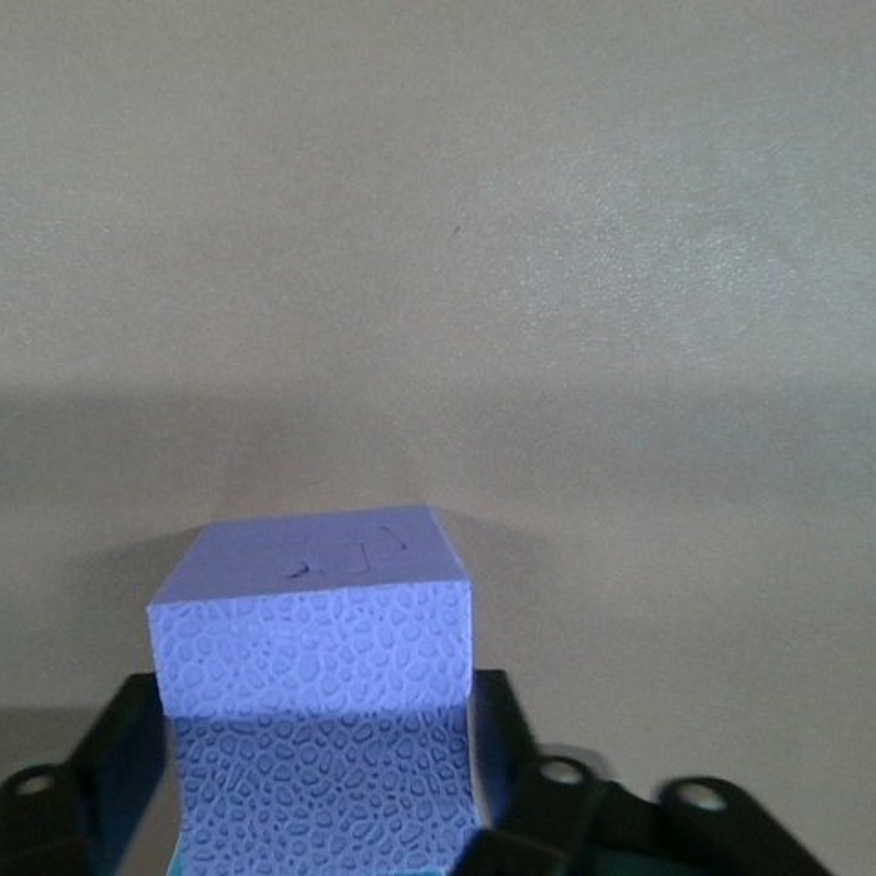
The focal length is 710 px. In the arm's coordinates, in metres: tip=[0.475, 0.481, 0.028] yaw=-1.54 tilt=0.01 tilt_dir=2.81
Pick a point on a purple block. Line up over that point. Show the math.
Purple block: pixel (318, 703)
Spot straight below the gripper: (317, 697)
Error right in the picture ≈ 0.002 m
Error up in the picture ≈ 0.014 m
Picture right, in the arm's axes = (cos(yaw), sin(yaw)) = (cos(-1.54), sin(-1.54)) = (0.031, -1.000)
Picture up, in the arm's axes = (-sin(yaw), cos(yaw)) = (1.000, 0.031)
Move = error right × picture right + error up × picture up = 0.002 × (0.031, -1.000) + 0.014 × (1.000, 0.031) = (0.014, -0.002) m
Goal = tip + move = (0.475, 0.481) + (0.014, -0.002) = (0.489, 0.479) m
Length of the move = √(0.014² + (-0.002)²) = 0.014 m
Lined up already (within 0.02 m)? 0.014 < 0.02, so yes
